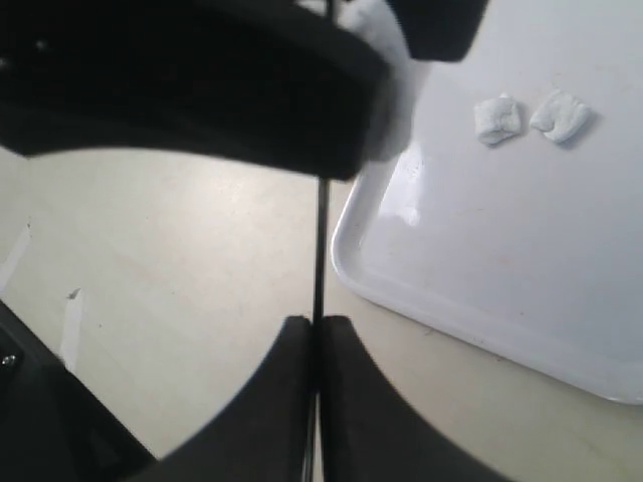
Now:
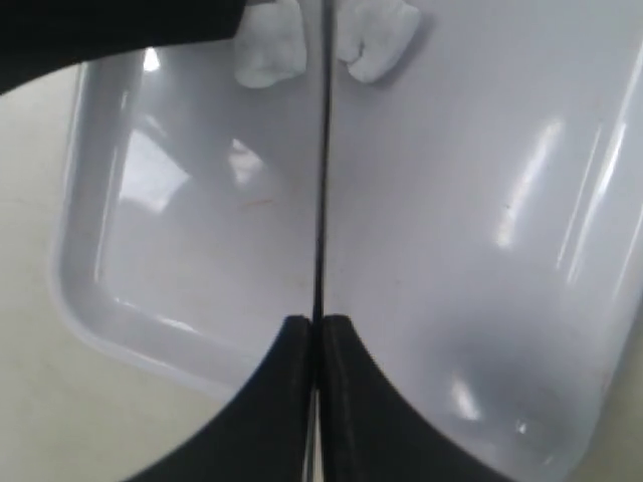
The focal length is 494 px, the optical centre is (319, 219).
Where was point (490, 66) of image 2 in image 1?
[634, 135]
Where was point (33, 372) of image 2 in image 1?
[298, 312]
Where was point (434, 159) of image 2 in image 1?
[598, 183]
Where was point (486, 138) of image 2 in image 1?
[632, 172]
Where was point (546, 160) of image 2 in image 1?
out of view
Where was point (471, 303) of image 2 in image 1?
[623, 269]
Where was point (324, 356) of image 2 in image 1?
on the gripper
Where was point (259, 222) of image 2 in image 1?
[476, 219]
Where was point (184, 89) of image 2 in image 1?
[435, 145]
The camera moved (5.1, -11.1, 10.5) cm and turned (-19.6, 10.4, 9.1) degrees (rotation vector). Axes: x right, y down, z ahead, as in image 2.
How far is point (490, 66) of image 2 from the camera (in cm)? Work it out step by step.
In image 1: (634, 135)
Lens distortion: small
Without the rotation = (634, 135) rotated by (19.6, -10.4, -9.1) degrees = (522, -86)
Parallax in y = -86 - 66 = -152 px
Pixels from centre = -86 - 219 = -305 px
Depth = (focal length * move down - pixels from centre * move ahead) / parallax = (494 * (-11.1) - (-305) * 10.5) / (-152) = (-5483.4 - (-3202.5)) / (-152) = -2280.9 / (-152) = 15.0 cm
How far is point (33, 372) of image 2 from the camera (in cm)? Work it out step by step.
In image 1: (298, 312)
Lens distortion: small
Without the rotation = (298, 312) rotated by (19.6, -10.4, -9.1) degrees = (208, 151)
Parallax in y = 151 - 372 = -221 px
Pixels from centre = 151 - 219 = -68 px
Depth = (focal length * move down - pixels from centre * move ahead) / parallax = (494 * (-11.1) - (-68) * 10.5) / (-221) = (-5483.4 - (-714)) / (-221) = -4769.4 / (-221) = 21.6 cm
